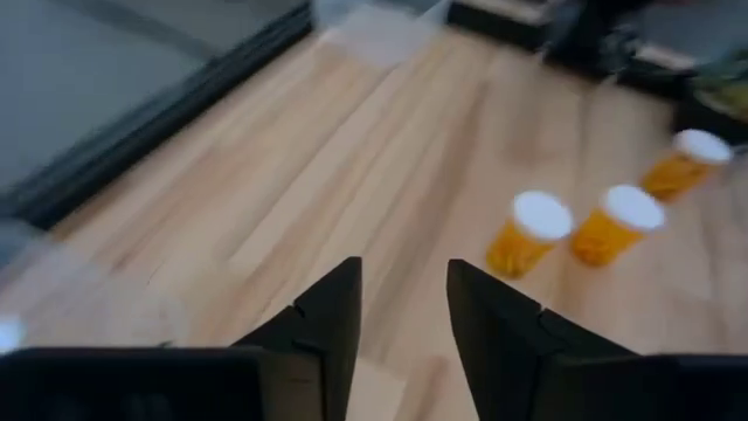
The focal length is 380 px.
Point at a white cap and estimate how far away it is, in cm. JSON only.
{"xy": [541, 214], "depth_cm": 28.3}
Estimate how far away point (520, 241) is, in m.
0.286
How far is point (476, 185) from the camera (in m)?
0.385
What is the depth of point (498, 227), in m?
0.354
